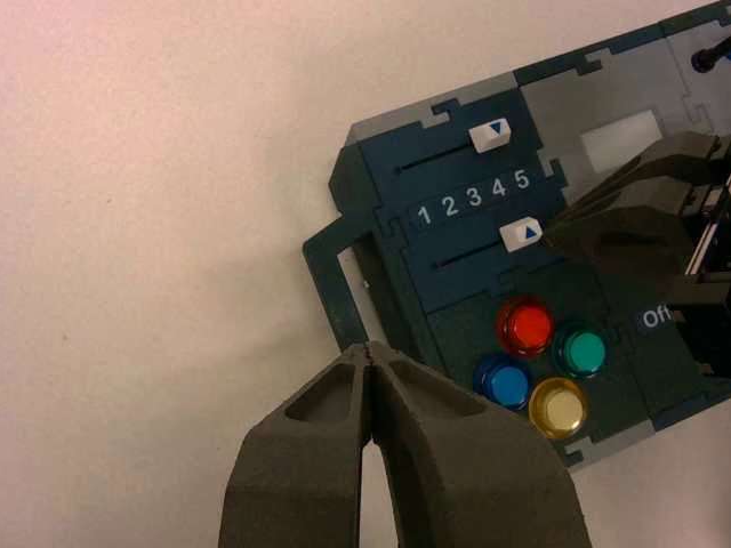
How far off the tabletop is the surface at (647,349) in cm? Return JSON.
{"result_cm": 8.7}

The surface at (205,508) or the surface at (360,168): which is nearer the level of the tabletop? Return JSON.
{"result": "surface at (205,508)"}

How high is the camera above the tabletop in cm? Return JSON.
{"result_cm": 34.7}

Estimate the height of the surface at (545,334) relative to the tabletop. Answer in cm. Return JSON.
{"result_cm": 9.6}

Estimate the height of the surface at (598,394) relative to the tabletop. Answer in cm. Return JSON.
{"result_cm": 8.7}

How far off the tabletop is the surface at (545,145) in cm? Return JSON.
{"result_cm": 8.7}

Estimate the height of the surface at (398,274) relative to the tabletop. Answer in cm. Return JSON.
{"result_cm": 8.8}

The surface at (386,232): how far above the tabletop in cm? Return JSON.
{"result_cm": 8.8}

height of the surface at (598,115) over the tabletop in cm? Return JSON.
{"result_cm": 8.6}

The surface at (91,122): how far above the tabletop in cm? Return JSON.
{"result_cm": 0.0}

